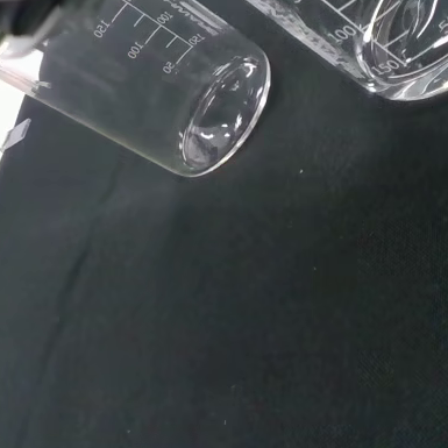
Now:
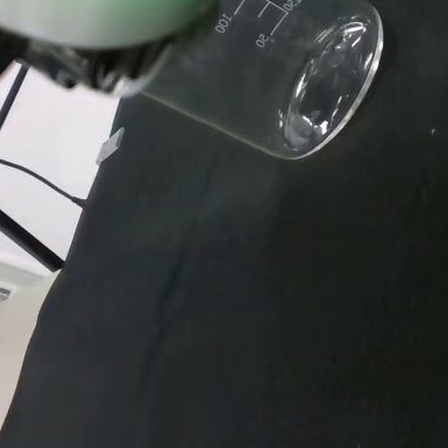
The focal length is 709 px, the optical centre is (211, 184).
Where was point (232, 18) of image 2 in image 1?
[142, 46]
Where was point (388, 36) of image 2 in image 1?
[274, 78]
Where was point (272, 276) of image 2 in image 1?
[165, 278]
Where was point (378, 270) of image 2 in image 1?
[251, 281]
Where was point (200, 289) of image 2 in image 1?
[100, 284]
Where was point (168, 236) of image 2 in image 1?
[71, 232]
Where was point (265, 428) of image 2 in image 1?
[151, 407]
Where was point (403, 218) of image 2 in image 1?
[273, 239]
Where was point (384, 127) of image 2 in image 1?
[265, 160]
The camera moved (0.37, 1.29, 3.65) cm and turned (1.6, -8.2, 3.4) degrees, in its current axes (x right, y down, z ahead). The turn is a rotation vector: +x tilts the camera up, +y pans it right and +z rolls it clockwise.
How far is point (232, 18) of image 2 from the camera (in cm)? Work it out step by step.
In image 1: (142, 46)
Lens distortion: small
Without the rotation = (142, 46) rotated by (-1.6, 8.2, -3.4) degrees = (236, 68)
Parallax in y = 68 - 18 = 50 px
Pixels from centre = 68 - 184 = -116 px
Depth = (focal length · move down - pixels from centre · move ahead) / parallax = (709 · 1.29 - (-116) · 3.65) / 50 = (914.61 - (-423.4)) / 50 = 1338.01 / 50 = 26.8 cm
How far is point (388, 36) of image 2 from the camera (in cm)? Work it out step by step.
In image 1: (274, 78)
Lens distortion: small
Without the rotation = (274, 78) rotated by (-1.6, 8.2, -3.4) degrees = (372, 89)
Parallax in y = 89 - 36 = 53 px
Pixels from centre = 89 - 184 = -95 px
Depth = (focal length · move down - pixels from centre · move ahead) / parallax = (709 · 1.29 - (-95) · 3.65) / 53 = (914.61 - (-346.75)) / 53 = 1261.36 / 53 = 23.8 cm
